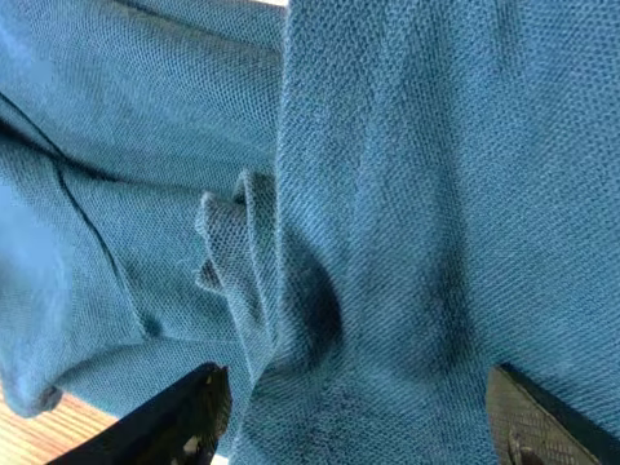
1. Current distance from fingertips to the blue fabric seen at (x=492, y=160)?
5.7 cm
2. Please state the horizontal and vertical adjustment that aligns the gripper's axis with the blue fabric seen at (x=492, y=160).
right 2.7 cm and up 4.9 cm
